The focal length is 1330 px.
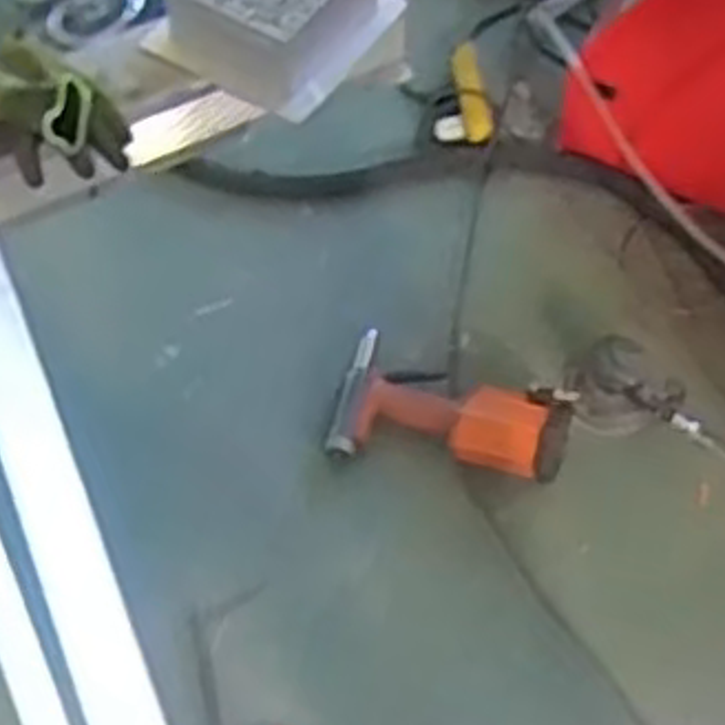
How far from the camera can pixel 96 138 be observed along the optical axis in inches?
49.17

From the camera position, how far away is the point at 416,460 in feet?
4.94

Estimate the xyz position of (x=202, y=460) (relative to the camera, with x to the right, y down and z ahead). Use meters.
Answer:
(-0.198, 0.123, 1.666)

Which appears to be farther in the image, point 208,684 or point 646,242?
point 646,242

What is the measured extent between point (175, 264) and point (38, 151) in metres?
0.40

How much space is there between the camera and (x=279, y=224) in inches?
65.98

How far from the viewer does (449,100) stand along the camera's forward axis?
5.916 ft

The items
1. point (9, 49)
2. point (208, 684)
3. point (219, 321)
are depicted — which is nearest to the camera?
point (9, 49)

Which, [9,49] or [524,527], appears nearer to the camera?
[9,49]

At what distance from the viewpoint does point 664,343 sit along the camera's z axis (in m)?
1.59

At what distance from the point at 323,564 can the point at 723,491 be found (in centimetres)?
45.7

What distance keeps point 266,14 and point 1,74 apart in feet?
0.86

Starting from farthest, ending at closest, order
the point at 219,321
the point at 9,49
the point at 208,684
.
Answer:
the point at 219,321 > the point at 208,684 > the point at 9,49

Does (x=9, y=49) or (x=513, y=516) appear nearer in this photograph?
(x=9, y=49)

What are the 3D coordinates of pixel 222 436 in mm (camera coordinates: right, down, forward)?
(-175, 93, 1676)

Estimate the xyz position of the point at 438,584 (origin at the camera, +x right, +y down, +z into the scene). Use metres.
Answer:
(0.084, 0.244, 1.452)

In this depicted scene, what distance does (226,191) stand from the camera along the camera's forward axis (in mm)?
1754

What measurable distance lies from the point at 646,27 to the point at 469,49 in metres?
0.28

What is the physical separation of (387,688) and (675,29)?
836 mm

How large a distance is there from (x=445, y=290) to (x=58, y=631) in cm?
83.5

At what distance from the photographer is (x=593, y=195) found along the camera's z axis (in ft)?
5.80

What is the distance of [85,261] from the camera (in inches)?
61.15

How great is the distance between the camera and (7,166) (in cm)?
123.0
